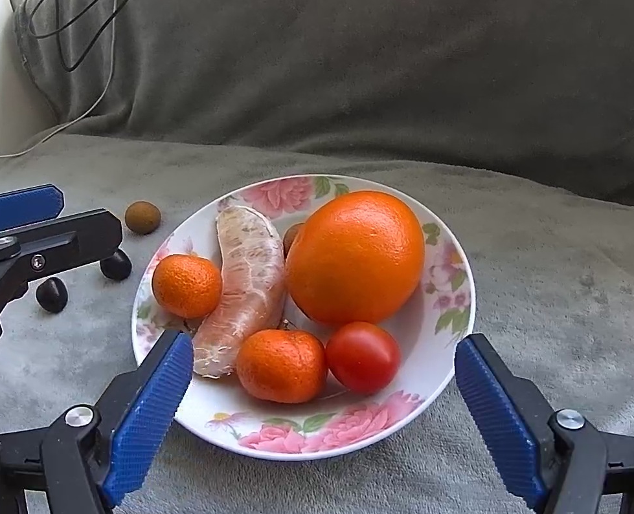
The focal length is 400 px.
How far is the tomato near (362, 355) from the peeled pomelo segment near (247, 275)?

approximately 8.3 cm

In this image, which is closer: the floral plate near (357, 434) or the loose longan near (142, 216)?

the floral plate

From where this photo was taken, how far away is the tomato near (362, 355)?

approximately 16.3 cm

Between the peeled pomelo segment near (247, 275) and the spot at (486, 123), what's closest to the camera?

the peeled pomelo segment near (247, 275)

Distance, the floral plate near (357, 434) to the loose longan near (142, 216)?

approximately 21.8 cm

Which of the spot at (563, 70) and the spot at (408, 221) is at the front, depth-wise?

the spot at (408, 221)

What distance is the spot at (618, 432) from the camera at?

approximately 14.6 cm

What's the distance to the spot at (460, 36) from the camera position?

approximately 24.1 cm

